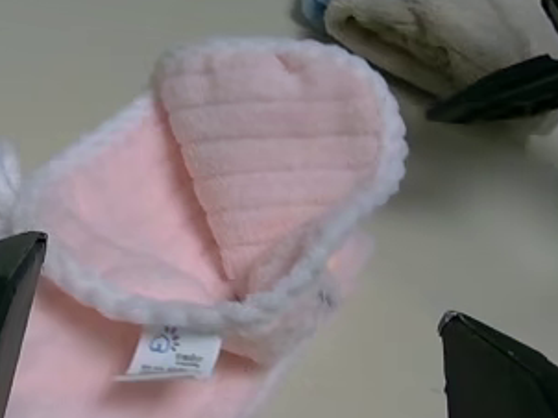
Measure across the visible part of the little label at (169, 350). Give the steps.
Actual size: about 1.7 cm
Edge pixels: (169, 326), (169, 378)
Apparent size = 378 - 326 = 52 px
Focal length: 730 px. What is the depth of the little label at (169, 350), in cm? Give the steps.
Distance from the camera = focal length * actual size / apparent size = 730 * 1.7 / 52 = 23.9 cm
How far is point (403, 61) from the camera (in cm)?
41.6
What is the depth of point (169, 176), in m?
0.30
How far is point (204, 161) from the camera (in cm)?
28.3
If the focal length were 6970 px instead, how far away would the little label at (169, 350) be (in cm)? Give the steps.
Distance from the camera = focal length * actual size / apparent size = 6970 * 1.7 / 52 = 227.9 cm
